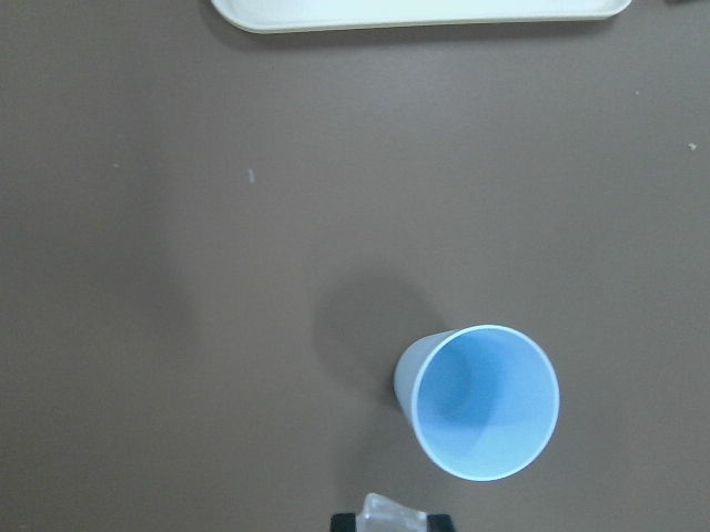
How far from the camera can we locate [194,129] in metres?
0.33

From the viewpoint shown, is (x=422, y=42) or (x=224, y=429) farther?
(x=422, y=42)

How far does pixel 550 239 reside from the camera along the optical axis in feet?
1.18

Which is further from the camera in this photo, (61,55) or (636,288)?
(636,288)

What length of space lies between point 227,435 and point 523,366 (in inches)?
7.21

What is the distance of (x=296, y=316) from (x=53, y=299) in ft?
0.47

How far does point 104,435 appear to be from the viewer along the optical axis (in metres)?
0.30

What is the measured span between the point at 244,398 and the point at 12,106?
225 mm

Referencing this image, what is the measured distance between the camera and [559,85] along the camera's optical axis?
1.215 feet

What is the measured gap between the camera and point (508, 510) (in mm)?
342

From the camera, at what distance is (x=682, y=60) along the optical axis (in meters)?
0.39

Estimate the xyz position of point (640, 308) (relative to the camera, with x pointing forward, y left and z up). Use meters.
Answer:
(0.369, -0.204, -0.028)

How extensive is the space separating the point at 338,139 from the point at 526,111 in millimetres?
136

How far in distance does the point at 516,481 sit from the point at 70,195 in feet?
1.11

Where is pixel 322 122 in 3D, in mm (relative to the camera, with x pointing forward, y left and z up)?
(340, 22, 97)

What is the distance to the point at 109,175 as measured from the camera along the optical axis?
1.034 ft

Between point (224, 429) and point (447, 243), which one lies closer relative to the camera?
point (224, 429)

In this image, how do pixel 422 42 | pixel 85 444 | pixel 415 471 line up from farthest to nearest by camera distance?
pixel 422 42, pixel 415 471, pixel 85 444

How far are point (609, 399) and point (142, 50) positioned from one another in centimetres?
38.8

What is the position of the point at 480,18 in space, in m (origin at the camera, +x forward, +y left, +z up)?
(0.358, -0.087, 0.174)

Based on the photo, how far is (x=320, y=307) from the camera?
1.085ft

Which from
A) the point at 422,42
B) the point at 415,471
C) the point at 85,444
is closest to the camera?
the point at 85,444

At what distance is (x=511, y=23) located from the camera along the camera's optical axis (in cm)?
36.7
